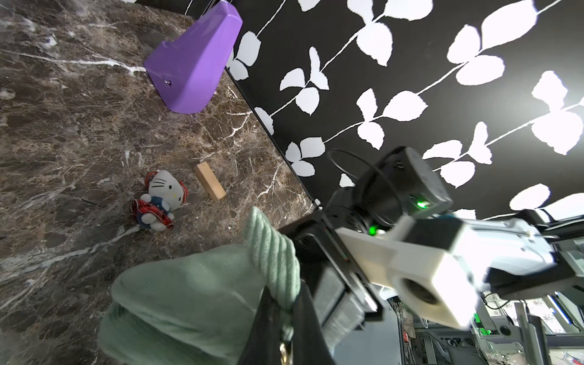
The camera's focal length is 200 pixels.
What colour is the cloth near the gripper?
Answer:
Pale grayish green.
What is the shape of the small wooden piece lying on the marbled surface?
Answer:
The wooden piece is a small rectangular block.
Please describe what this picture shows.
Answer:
A robot gripper is at a piece of fabric over a dark marbled surface that also holds a Hello Kitty figure, a small wooden block and a purple angular object, with robotic equipment and a leaf-patterned black backdrop beyond.
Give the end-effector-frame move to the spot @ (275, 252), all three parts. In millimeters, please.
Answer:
5 millimeters to the left / 25 millimeters up / 1 millimeter back
